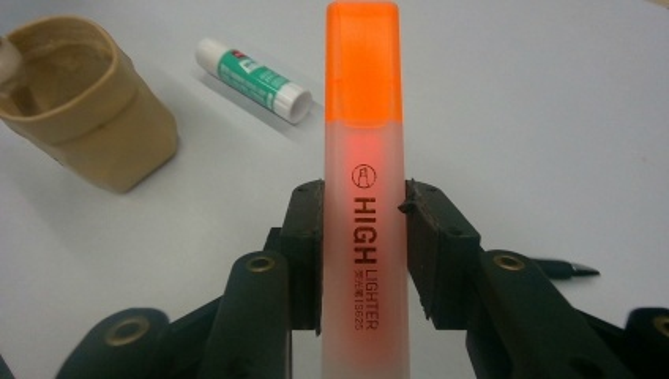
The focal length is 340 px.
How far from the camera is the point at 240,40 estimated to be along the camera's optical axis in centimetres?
29.4

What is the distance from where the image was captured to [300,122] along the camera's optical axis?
248mm

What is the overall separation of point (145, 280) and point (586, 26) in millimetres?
382

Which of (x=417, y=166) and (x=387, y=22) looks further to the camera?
(x=417, y=166)

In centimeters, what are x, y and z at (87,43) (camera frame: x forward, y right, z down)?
(19.9, -14.4, -8.5)

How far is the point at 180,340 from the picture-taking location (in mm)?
59

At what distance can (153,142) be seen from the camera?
0.21 m

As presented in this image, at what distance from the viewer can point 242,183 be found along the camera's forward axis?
22.5cm

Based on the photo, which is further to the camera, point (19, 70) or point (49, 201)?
point (49, 201)

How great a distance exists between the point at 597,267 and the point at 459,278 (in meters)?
0.17

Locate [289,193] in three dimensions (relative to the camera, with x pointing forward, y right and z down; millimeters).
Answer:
(220, -28, 3)

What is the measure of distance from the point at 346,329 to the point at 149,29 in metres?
0.33

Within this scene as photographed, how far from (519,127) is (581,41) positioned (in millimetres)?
111

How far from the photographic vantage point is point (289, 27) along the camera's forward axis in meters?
0.30

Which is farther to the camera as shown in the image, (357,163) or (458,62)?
(458,62)

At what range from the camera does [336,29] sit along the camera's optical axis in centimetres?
9.3

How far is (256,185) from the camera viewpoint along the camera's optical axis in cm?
22.4
